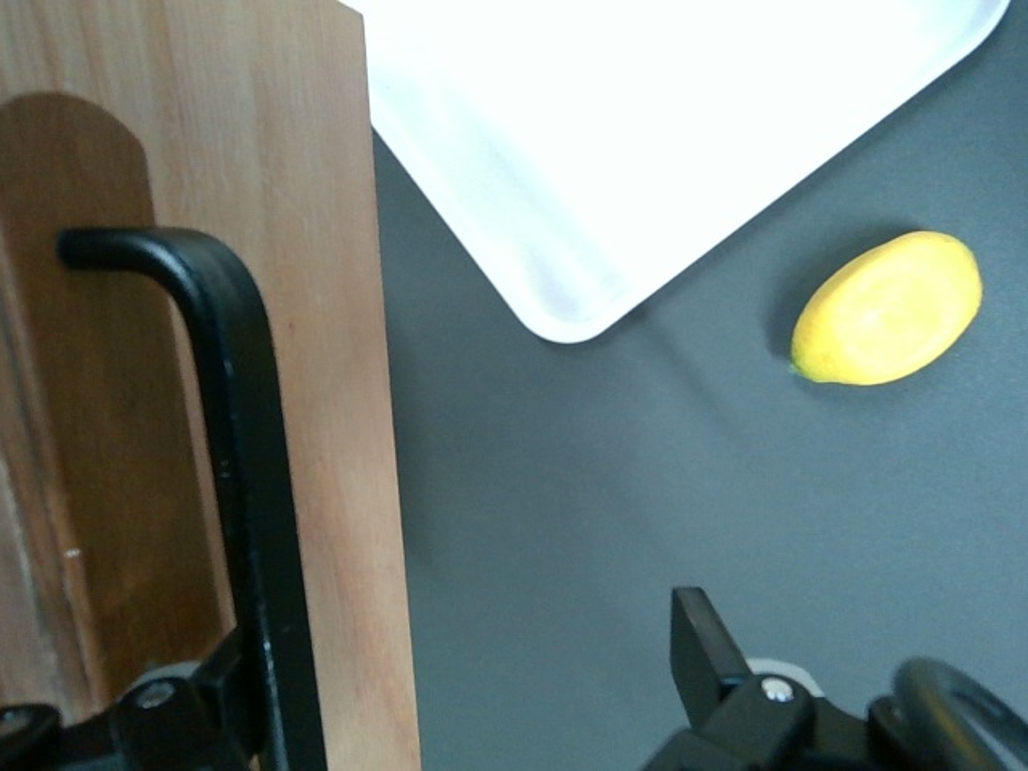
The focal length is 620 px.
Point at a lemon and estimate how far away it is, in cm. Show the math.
Pixel: (897, 304)
Endpoints: (854, 261), (918, 368)
Size in pixels = √((918 − 854)² + (368 − 261)²) = 125 px
Actual size ≈ 5.6 cm
Distance = focal length × actual size / size in pixels = 620 × 5.6 / 125 = 27.8 cm
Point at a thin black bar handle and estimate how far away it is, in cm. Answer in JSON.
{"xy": [212, 288], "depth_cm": 9.9}
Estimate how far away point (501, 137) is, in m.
0.342
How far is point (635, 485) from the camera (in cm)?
37.3
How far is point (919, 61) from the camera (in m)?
0.275
